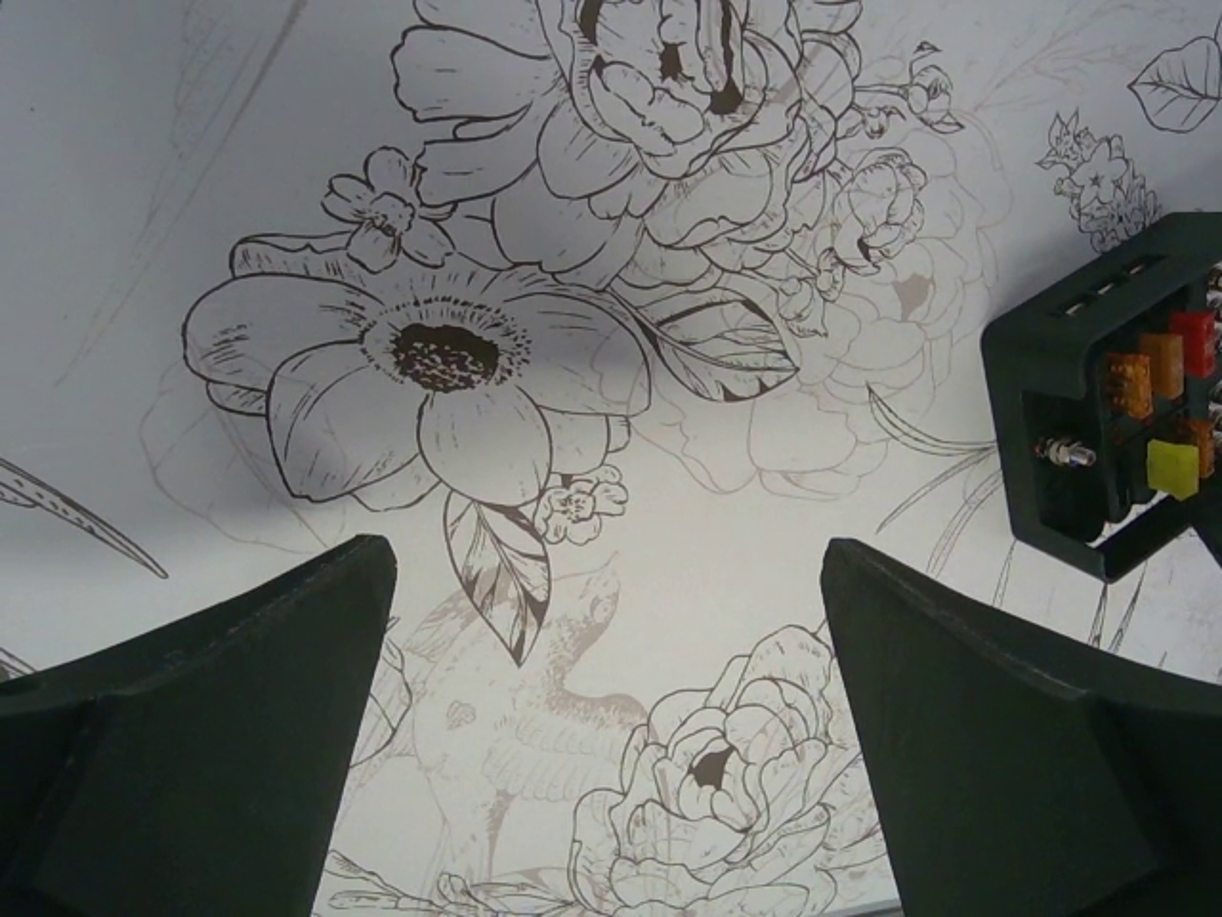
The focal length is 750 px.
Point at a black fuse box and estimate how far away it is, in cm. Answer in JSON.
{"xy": [1100, 367], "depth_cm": 20.6}
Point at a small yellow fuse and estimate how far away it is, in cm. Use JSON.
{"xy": [1173, 467], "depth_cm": 21.7}
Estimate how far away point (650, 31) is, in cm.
15.9
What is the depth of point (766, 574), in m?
0.218
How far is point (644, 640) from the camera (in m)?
0.209
